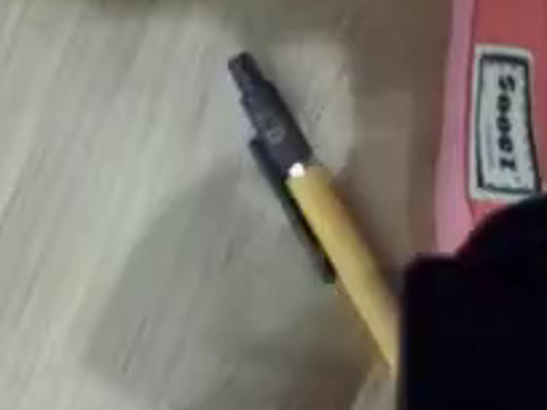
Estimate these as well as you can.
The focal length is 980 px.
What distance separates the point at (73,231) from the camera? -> about 0.27 m
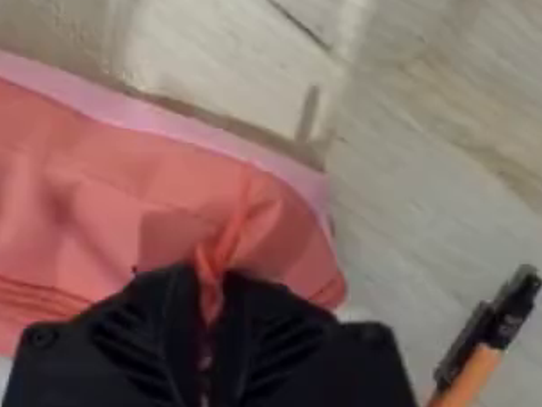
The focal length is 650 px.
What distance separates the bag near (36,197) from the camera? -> about 0.22 m
